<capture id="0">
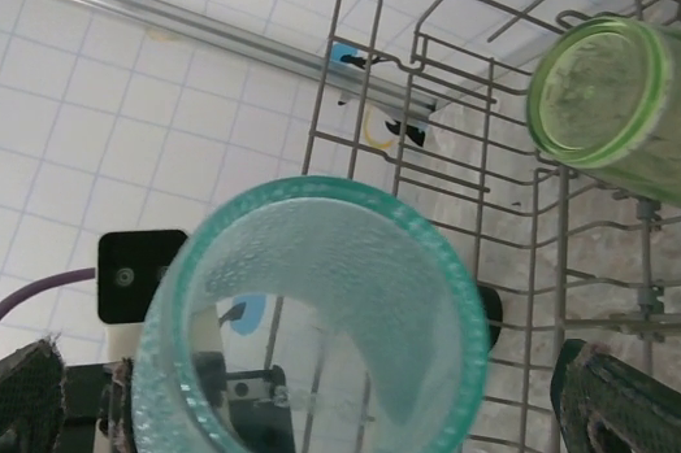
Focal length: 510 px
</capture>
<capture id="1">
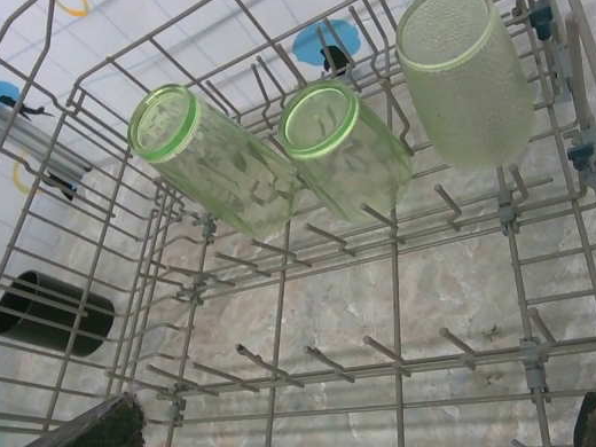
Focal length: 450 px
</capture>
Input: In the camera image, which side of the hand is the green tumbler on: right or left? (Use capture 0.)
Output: Right.
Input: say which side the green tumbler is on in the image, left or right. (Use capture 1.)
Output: Left.
